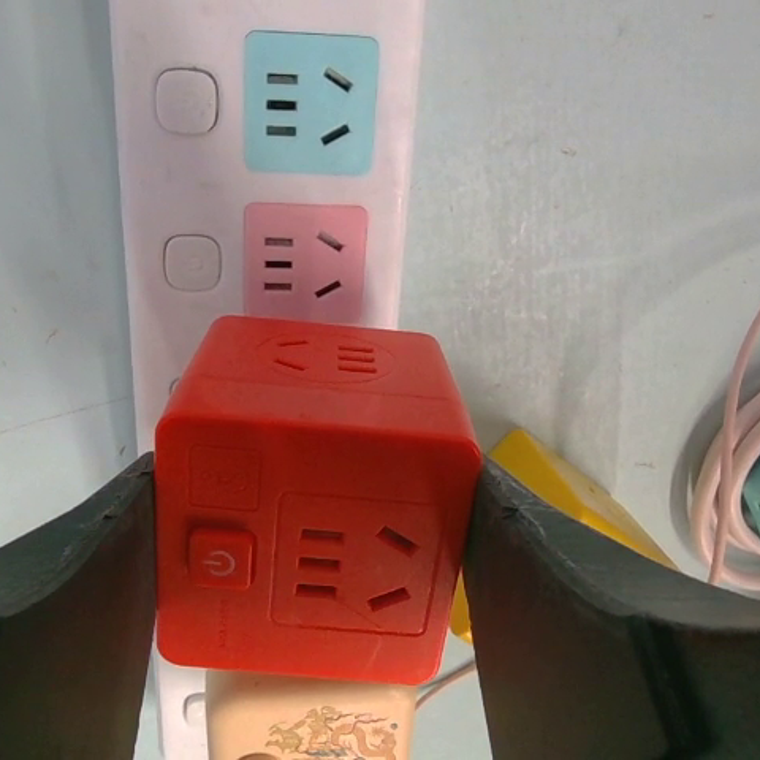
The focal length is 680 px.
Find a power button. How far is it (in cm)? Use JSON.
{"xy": [220, 547], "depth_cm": 12.3}
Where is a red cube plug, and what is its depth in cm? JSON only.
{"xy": [319, 455], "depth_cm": 11.9}
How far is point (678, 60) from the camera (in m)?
0.21
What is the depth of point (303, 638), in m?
0.13
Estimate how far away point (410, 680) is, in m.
0.14
